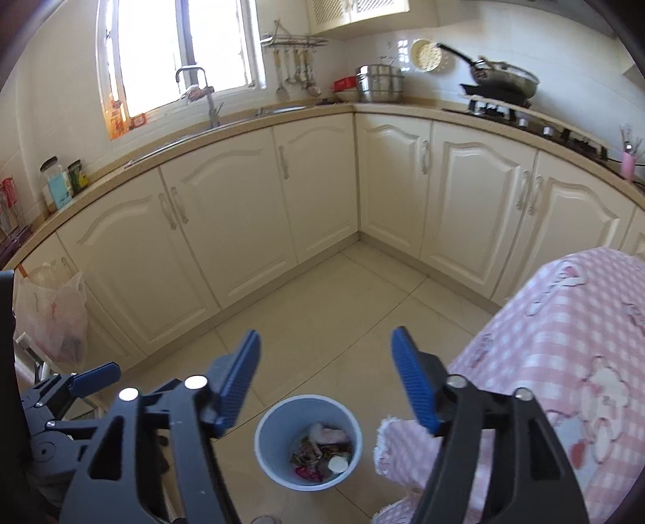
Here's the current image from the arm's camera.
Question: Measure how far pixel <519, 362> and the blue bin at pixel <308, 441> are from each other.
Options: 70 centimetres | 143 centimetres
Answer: 70 centimetres

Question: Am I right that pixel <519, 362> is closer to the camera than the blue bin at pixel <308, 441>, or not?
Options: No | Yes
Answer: Yes

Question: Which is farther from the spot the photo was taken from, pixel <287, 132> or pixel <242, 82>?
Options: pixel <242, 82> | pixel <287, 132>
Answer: pixel <242, 82>

